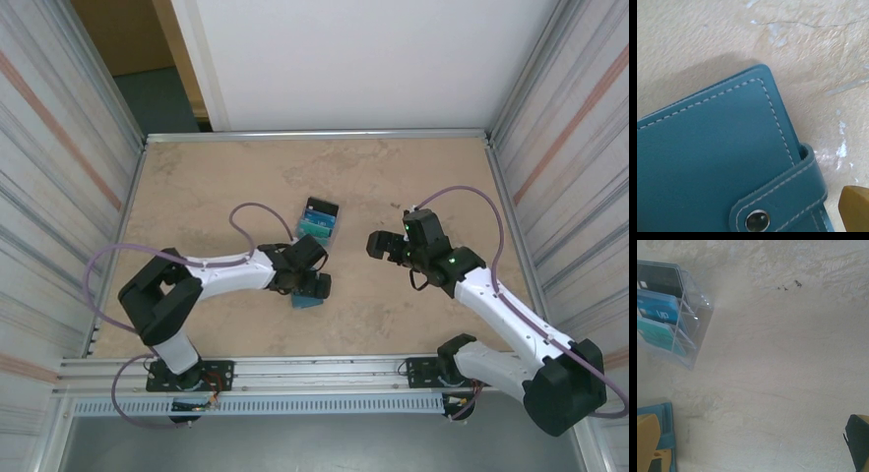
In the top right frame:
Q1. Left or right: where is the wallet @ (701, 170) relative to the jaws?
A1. left

